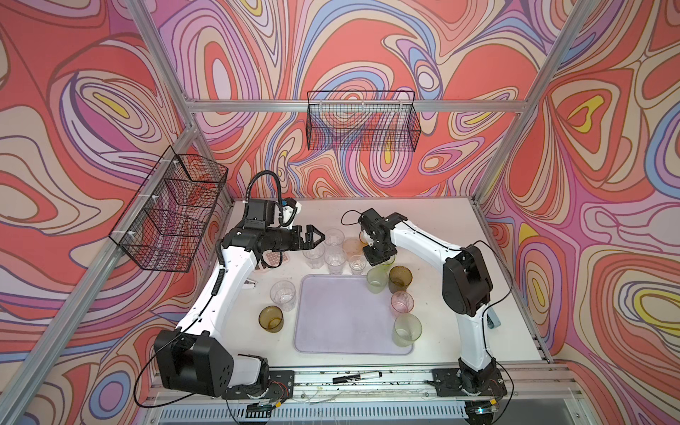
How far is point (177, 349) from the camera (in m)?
0.438
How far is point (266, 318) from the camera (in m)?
0.840
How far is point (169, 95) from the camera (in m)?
0.848
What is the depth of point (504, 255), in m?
1.084
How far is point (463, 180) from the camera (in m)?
1.209
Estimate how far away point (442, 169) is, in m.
1.151
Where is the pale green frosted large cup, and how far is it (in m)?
(407, 328), 0.837 m
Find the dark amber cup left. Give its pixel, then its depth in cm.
(271, 318), 85.7 cm
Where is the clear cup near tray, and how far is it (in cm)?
(283, 293), 91.6 cm
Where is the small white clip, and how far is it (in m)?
(250, 284), 0.936 m
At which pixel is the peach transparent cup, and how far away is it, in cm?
(351, 246), 100.6 cm
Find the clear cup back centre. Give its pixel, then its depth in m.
(334, 237), 1.048 m
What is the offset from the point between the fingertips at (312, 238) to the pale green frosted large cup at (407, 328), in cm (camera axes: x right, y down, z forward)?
29.9, 29.3, 5.2
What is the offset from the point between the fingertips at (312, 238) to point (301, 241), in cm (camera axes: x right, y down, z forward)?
-2.0, 0.3, -9.9
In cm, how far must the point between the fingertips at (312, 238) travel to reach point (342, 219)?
11.2
